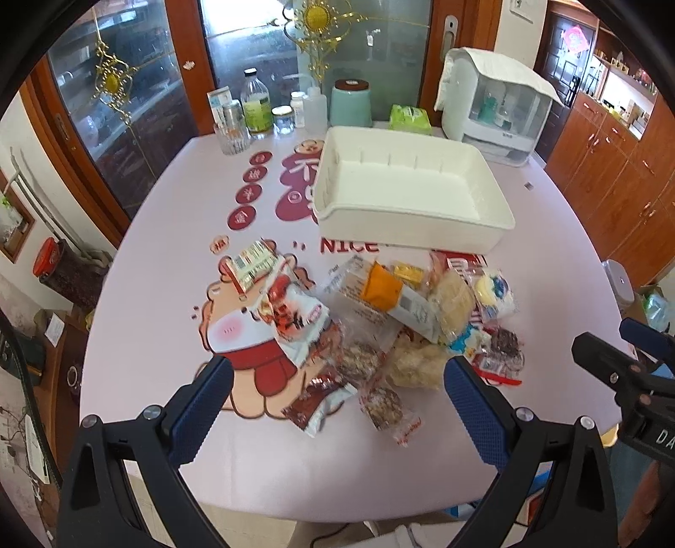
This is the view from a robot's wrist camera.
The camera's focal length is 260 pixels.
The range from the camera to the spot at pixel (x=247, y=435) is 27 cm.
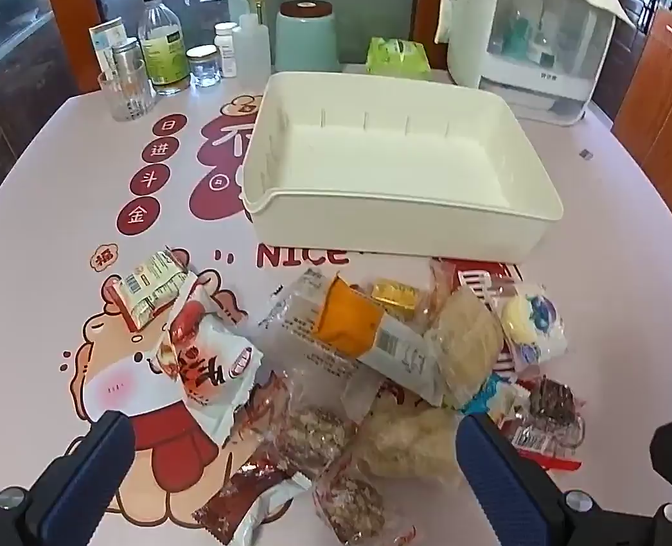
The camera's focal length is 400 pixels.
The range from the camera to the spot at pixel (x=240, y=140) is 52 cm.
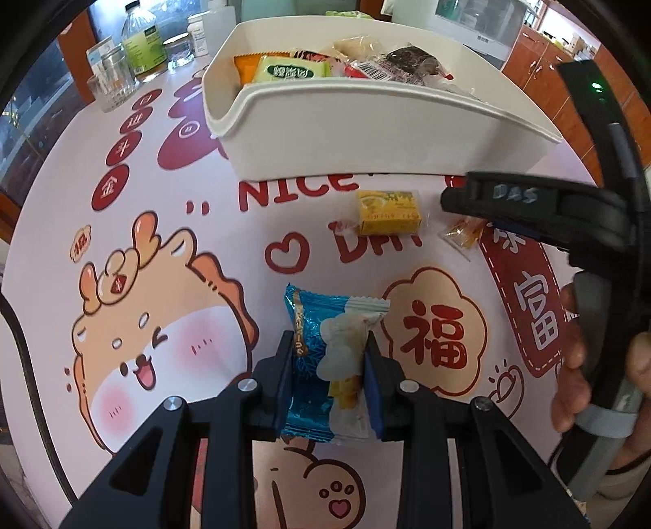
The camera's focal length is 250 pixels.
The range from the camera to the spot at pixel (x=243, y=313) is 15 cm.
